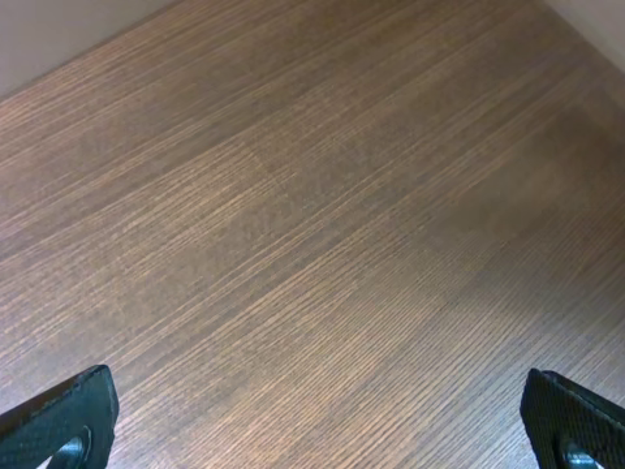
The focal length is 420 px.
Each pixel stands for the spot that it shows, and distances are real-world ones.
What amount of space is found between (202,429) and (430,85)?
12.63 inches

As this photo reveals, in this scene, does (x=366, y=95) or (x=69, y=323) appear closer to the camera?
(x=69, y=323)

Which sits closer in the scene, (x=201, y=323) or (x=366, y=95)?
(x=201, y=323)

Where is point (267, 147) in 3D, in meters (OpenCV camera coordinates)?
(-0.035, -0.069, 0.337)

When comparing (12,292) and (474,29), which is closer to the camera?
(12,292)

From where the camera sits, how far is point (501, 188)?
336 millimetres

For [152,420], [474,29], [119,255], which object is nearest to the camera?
[152,420]

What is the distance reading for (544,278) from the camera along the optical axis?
0.315m

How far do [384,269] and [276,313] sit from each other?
3.35 inches

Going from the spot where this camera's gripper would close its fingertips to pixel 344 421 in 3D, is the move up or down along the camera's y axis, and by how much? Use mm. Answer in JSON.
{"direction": "down", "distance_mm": 90}

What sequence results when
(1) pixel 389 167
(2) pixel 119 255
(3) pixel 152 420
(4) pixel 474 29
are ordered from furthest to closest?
(4) pixel 474 29, (1) pixel 389 167, (2) pixel 119 255, (3) pixel 152 420

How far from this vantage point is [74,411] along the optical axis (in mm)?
80

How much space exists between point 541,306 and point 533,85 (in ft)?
0.652

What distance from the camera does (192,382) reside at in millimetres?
283

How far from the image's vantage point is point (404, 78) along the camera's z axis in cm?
36.3

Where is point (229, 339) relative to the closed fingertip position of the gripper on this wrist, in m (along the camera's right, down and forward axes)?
(-0.060, 0.037, 0.198)

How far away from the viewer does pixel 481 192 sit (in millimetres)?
334

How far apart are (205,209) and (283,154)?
0.074 metres

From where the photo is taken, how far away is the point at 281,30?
0.372 metres

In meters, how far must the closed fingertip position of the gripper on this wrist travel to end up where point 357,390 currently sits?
0.206

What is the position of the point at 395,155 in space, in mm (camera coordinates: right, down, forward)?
(67, -64, 341)

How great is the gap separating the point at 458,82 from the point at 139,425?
0.362 meters

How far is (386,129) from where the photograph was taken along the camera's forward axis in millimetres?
347

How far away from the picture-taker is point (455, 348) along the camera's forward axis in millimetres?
297

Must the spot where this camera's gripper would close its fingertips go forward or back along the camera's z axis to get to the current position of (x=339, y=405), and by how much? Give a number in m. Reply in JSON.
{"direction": "forward", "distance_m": 0.188}

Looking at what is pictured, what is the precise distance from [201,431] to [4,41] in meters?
0.301

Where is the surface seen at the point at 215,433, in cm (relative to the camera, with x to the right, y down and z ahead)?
(-6.2, 12.8, 27.5)
